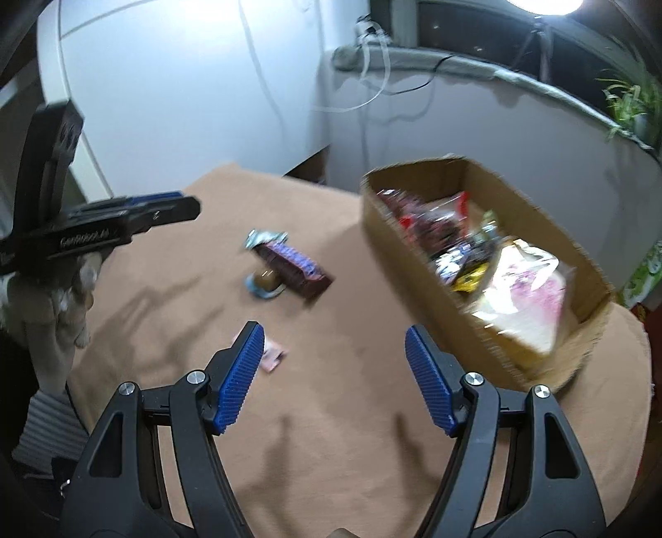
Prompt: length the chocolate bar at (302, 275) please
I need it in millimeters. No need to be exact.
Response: 72 millimetres

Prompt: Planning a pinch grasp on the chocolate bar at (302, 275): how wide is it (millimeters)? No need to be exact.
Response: 30 millimetres

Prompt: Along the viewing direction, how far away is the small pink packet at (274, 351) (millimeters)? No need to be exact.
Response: 199 millimetres

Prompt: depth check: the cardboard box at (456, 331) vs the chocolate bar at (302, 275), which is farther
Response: The chocolate bar

